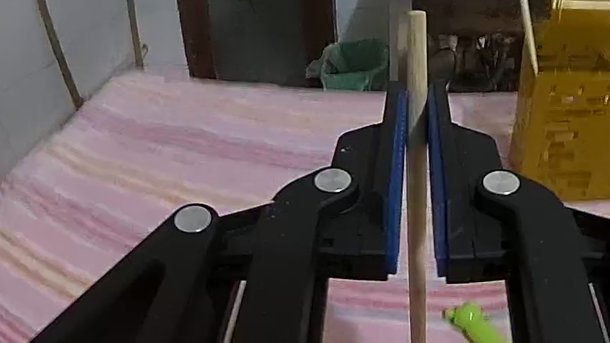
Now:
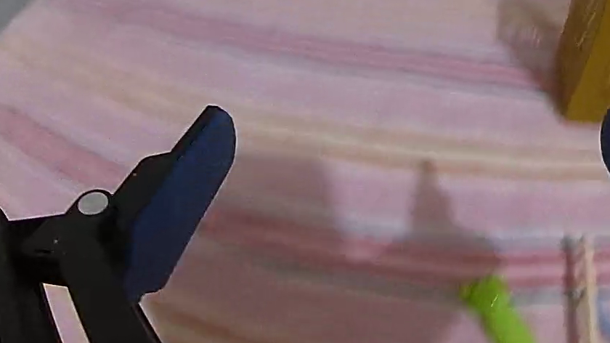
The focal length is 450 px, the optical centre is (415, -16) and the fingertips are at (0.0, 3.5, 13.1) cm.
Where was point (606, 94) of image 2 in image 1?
[544, 178]
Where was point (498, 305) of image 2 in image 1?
[476, 322]
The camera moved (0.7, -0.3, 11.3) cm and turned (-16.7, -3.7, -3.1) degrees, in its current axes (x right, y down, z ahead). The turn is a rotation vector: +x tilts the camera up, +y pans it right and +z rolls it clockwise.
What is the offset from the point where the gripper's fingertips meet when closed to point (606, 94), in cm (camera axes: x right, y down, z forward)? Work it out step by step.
In image 1: (544, 178)
Lens distortion: too large to triangulate
Estimated depth ≈ 25.7 cm
Right of the camera ≈ 11.9 cm
Down from the camera ≈ 6.9 cm
From the fingertips = (right, down, depth) − fingertips = (11.9, 6.9, 25.7) − (0.0, 3.5, 13.1) = (11.9, 3.4, 12.6) cm
If I closed now, would that point be between the fingertips? no
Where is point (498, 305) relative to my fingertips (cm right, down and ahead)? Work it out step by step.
In image 1: (476, 322)
Lens distortion: too large to triangulate
Estimated depth ≈ 16.4 cm
Right of the camera ≈ 3.8 cm
Down from the camera ≈ 14.6 cm
From the fingertips = (right, down, depth) − fingertips = (3.8, 14.6, 16.4) − (0.0, 3.5, 13.1) = (3.8, 11.1, 3.3) cm
If I closed now, would that point be between the fingertips? no
